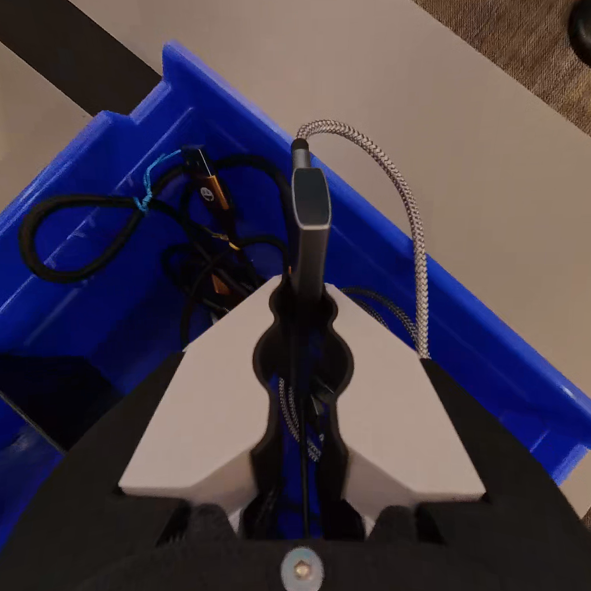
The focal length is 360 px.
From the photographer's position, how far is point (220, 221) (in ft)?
0.540

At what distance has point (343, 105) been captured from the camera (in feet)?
0.798

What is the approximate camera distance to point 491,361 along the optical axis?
0.144 metres

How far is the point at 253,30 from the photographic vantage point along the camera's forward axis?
24.9cm

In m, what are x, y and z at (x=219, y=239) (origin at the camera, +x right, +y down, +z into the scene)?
(-0.042, -0.029, 0.203)

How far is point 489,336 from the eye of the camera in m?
0.129

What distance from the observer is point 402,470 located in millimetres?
64

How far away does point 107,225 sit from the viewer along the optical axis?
0.541 feet

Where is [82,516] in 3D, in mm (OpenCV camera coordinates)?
(-35, 36, 57)

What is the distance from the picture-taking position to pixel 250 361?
0.298 feet

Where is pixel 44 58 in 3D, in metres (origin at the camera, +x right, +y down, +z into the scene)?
(-0.159, -0.148, 0.246)

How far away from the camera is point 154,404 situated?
78 mm
